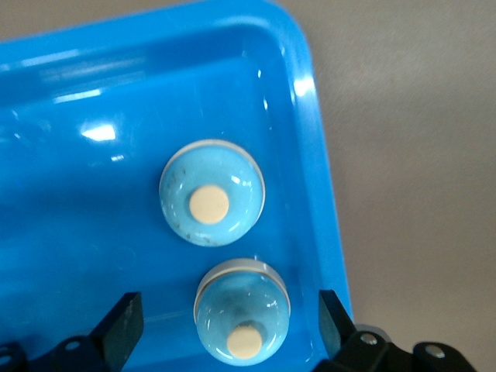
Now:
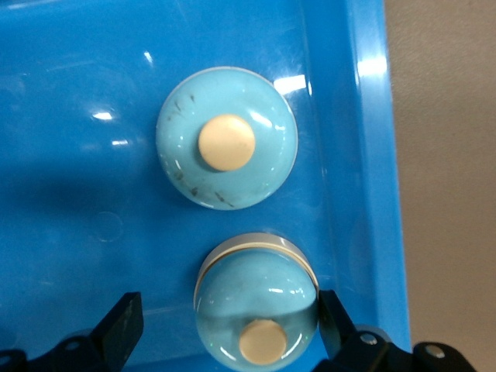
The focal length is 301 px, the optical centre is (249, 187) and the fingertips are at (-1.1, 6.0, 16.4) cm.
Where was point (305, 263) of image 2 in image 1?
[280, 281]
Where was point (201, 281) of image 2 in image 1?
[199, 297]
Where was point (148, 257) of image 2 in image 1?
[156, 278]
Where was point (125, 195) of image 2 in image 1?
[137, 233]
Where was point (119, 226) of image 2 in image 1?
[133, 257]
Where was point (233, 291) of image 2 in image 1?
[223, 305]
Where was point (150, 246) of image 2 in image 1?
[158, 270]
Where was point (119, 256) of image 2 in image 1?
[133, 278]
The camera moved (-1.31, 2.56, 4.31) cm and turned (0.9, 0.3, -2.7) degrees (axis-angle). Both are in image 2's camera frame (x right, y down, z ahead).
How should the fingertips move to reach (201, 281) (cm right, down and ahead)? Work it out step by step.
In image 1: (199, 297)
Lens distortion: small
With the camera's turn undone = (199, 297) rotated by (-0.9, -0.3, 2.7) degrees = (192, 300)
Parallax in y = 300 - 281 = 19 px
Pixels from centre = 300 - 187 = 113 px
Depth = (focal length * move down - pixels from centre * move ahead) / parallax = (301 * 2.56 - 113 * 4.31) / 19 = (770.56 - 487.03) / 19 = 283.53 / 19 = 14.9 cm
Right of the camera = (x - centre x) * depth / focal length = (201 - 249) * 14.9 / 301 = -2.4 cm
Down from the camera = (y - centre y) * depth / focal length = (281 - 187) * 14.9 / 301 = 4.7 cm
Offset = (right, down, depth) - fingertips = (-2.4, 4.7, 14.9) - (-1.1, 6.0, 16.4) = (-1.3, -1.3, -1.5) cm
Would closing now pinch that exact spot? maybe
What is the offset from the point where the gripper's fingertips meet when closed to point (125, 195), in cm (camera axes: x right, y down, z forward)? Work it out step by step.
In image 1: (137, 233)
Lens distortion: small
With the camera's turn undone = (137, 233) rotated by (-0.9, -0.3, 2.7) degrees = (133, 233)
Parallax in y = 233 - 195 = 38 px
Pixels from centre = 233 - 187 = 46 px
Depth = (focal length * move down - pixels from centre * move ahead) / parallax = (301 * 2.56 - 46 * 4.31) / 38 = (770.56 - 198.26) / 38 = 572.3 / 38 = 15.1 cm
Right of the camera = (x - centre x) * depth / focal length = (125 - 249) * 15.1 / 301 = -6.2 cm
Down from the camera = (y - centre y) * depth / focal length = (195 - 187) * 15.1 / 301 = 0.4 cm
Offset = (right, down, depth) - fingertips = (-6.2, 0.4, 15.1) - (-1.1, 6.0, 16.4) = (-5.1, -5.6, -1.3) cm
Would closing now pinch that exact spot? no
